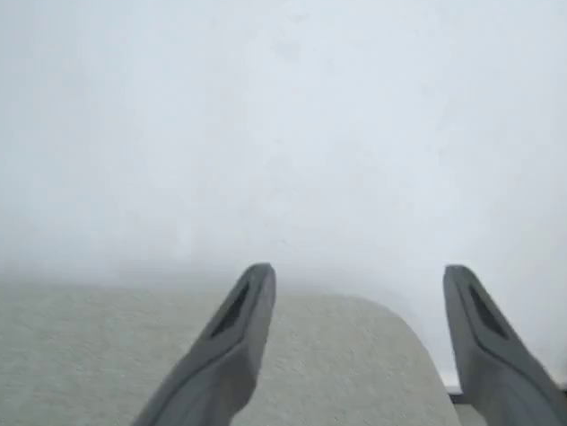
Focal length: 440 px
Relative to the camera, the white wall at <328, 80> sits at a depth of 16.1 in.
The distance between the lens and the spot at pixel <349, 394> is 13.9 in.
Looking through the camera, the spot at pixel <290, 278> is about 22.0 in away.
